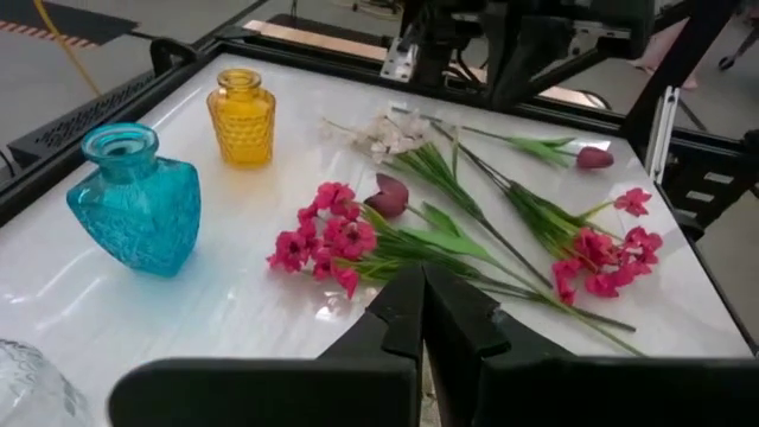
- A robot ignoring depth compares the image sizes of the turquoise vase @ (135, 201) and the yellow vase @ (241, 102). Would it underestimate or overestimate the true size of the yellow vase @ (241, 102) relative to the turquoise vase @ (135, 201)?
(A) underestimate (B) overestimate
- (A) underestimate
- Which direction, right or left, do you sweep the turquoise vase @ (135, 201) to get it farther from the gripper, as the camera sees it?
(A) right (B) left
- (B) left
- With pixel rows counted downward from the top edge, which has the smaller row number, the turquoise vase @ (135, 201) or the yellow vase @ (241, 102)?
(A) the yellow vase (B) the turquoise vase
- (A) the yellow vase
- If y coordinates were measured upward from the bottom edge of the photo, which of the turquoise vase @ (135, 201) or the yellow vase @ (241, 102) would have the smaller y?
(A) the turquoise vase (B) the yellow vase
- (A) the turquoise vase
